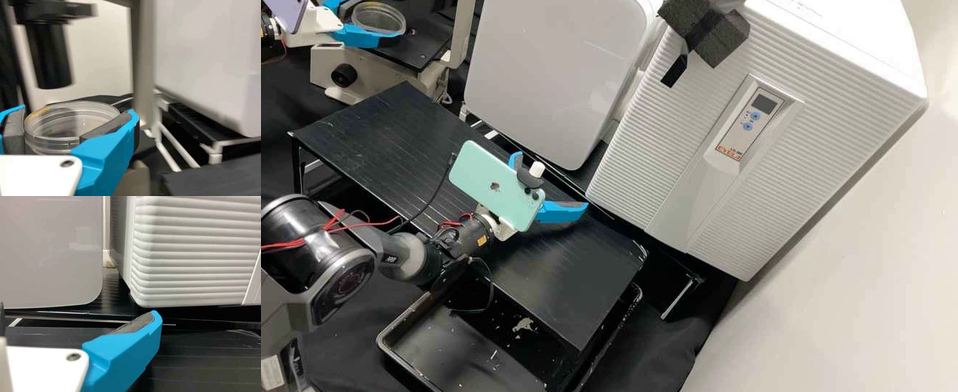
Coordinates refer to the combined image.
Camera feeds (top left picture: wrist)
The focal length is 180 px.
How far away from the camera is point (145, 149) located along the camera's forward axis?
240mm

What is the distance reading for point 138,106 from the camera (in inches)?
12.98

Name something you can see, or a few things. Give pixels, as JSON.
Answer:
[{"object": "dish", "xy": [67, 124]}]
